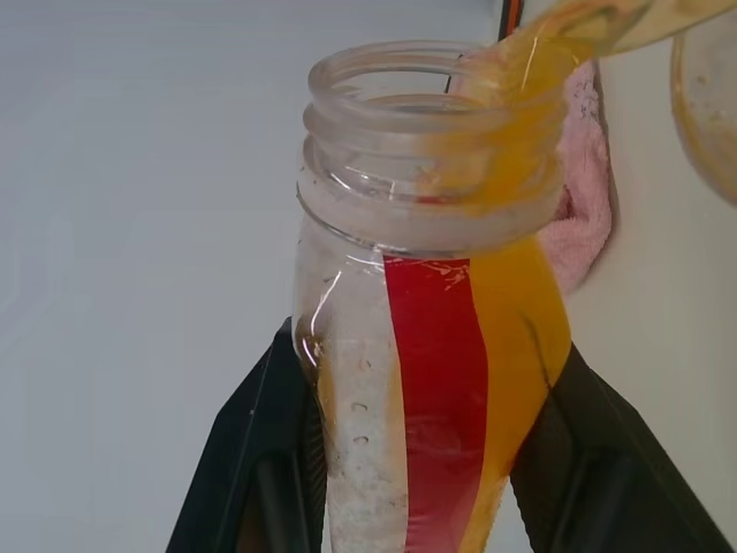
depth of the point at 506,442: 67 millimeters
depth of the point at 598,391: 65 millimeters
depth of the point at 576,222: 347 millimeters
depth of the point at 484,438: 66 millimeters
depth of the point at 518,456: 73 millimeters
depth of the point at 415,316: 66 millimeters
